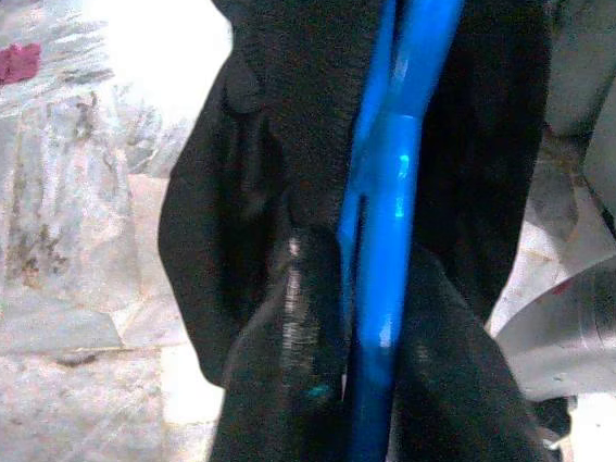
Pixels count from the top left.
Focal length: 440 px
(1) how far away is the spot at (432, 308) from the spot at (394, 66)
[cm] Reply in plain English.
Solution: It comes to 4.1cm.
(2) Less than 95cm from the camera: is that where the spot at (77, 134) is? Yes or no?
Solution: No.
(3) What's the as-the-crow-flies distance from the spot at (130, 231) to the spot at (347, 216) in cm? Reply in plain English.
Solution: Looks like 105.9cm.
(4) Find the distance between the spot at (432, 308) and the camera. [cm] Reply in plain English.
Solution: It's 6.7cm away.
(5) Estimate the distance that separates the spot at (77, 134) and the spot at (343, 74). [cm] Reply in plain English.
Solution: It's about 139.7cm.
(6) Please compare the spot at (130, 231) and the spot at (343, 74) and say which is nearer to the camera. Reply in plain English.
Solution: Going with the spot at (343, 74).
